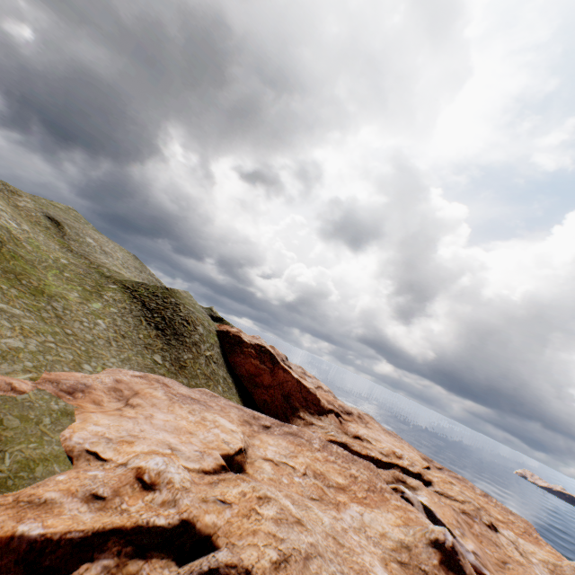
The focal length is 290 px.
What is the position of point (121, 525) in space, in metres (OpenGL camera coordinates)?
(-7.61, -10.91, -13.20)

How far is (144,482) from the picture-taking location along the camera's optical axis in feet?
52.3

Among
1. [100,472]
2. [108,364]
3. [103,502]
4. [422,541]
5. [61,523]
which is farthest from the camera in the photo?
[108,364]

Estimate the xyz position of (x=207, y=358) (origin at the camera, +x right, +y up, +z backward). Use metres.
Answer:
(-11.94, -10.61, -42.69)

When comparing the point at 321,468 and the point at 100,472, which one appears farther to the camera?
the point at 321,468

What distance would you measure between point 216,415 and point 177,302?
76.5ft

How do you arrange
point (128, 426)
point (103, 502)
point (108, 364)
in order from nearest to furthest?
1. point (103, 502)
2. point (128, 426)
3. point (108, 364)

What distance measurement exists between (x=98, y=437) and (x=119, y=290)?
28518 mm

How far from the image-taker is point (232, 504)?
16.3 metres

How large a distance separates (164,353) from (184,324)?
718 centimetres

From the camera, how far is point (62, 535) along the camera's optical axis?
39.9 feet

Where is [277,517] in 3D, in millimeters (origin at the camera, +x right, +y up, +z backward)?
(-599, -13364, -16672)

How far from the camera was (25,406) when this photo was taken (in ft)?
58.9

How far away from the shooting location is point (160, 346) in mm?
37531

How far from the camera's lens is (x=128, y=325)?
3669cm

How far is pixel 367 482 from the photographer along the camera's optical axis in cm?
3089

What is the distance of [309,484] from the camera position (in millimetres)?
26781

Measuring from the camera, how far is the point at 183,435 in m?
23.0

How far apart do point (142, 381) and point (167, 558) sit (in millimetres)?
16865

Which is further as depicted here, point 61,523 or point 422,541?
point 422,541

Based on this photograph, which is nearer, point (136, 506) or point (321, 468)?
point (136, 506)

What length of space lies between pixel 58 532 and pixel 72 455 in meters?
5.88

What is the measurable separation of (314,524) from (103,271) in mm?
47710
